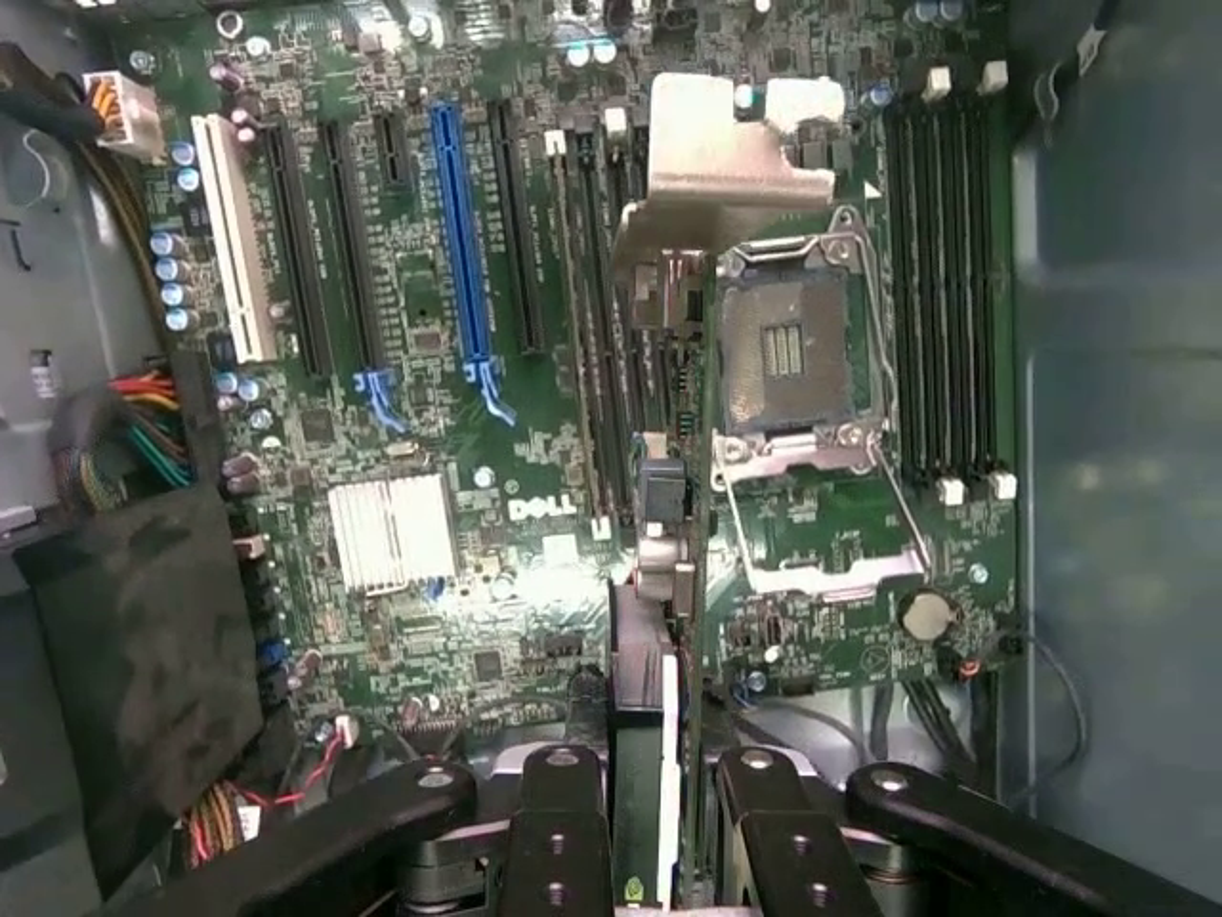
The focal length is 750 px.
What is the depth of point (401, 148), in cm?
27.2
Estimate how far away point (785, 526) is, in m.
0.30
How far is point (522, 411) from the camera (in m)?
0.29
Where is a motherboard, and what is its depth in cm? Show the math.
Pixel: (392, 191)
Edge pixels: (213, 372), (1011, 347)
Apparent size = √((1011 - 213)² + (372 - 347)²) = 798 px
Physical size ≈ 30.6 cm
Distance from the camera = focal length · physical size / apparent size = 750 · 30.6 / 798 = 28.8 cm
